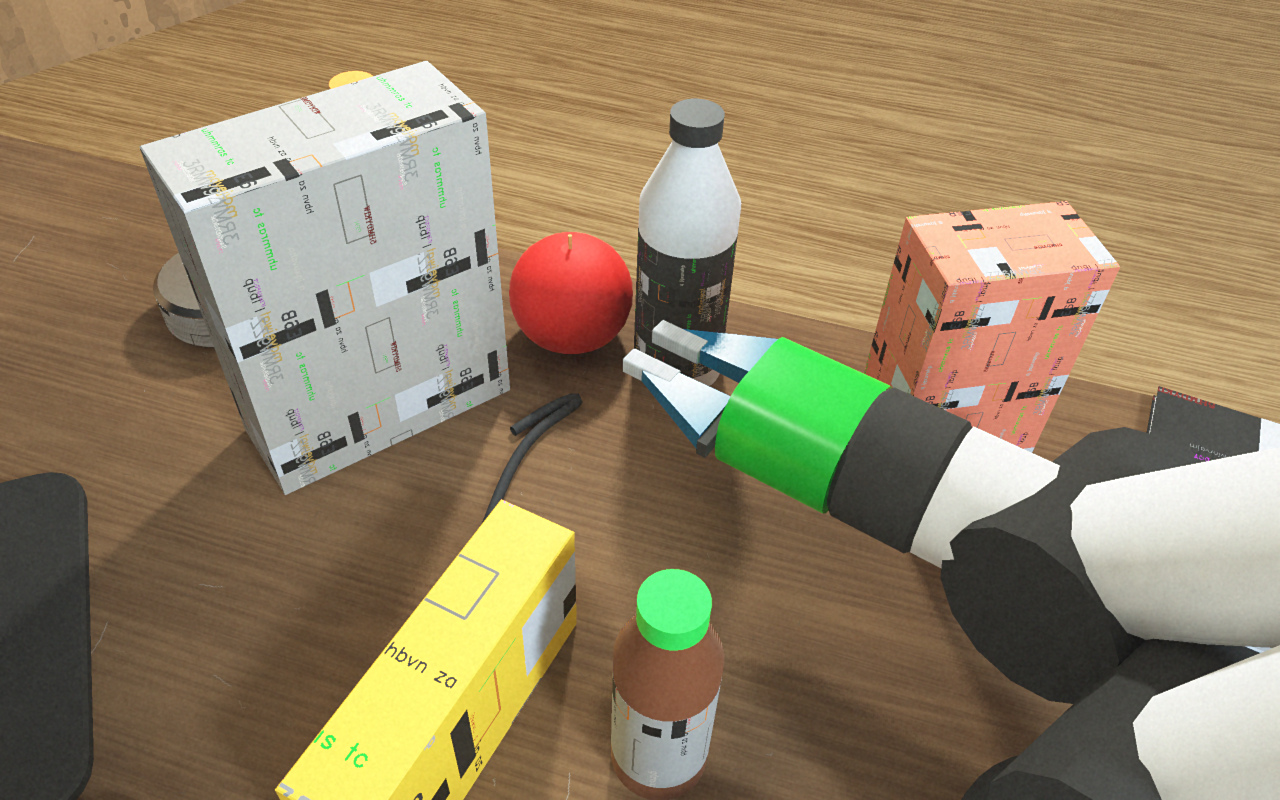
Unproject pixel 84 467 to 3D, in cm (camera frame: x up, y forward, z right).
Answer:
(-4.1, 62.3, -34.0)

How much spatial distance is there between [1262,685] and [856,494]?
0.631 ft

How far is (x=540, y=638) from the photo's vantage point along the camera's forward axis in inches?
20.03

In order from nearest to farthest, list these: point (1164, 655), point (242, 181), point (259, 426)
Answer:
point (1164, 655), point (242, 181), point (259, 426)

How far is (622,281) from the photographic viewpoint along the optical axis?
0.669m

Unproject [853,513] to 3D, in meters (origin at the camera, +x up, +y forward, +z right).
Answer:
(-0.053, 0.480, 0.101)

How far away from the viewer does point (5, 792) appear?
18.75 inches

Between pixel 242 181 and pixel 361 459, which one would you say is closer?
pixel 242 181

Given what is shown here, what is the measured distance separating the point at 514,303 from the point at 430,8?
2394 mm

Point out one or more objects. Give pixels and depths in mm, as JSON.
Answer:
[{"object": "box", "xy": [343, 264], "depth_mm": 533}]

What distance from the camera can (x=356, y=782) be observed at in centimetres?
40.8

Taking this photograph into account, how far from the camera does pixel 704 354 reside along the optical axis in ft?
1.783

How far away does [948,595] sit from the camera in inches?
18.73

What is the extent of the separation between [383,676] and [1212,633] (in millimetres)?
325

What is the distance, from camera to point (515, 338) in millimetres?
714

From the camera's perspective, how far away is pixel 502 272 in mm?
763

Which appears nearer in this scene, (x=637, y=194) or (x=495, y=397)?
(x=495, y=397)

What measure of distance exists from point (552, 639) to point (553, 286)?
9.12 inches
